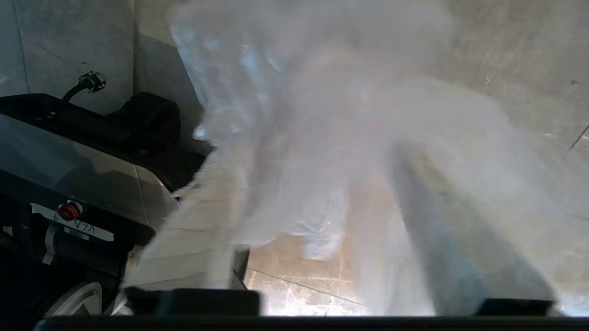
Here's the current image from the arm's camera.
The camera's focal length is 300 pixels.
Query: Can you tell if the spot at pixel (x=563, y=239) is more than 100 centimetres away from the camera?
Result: No.
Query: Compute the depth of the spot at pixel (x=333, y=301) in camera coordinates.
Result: ~80.8 centimetres.
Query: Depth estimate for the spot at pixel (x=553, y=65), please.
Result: ~47.7 centimetres.
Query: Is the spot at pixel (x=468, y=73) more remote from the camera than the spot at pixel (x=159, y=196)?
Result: Yes.
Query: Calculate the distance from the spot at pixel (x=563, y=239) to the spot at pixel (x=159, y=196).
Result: ~79.5 centimetres.
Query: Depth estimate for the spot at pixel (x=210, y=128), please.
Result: ~61.4 centimetres.
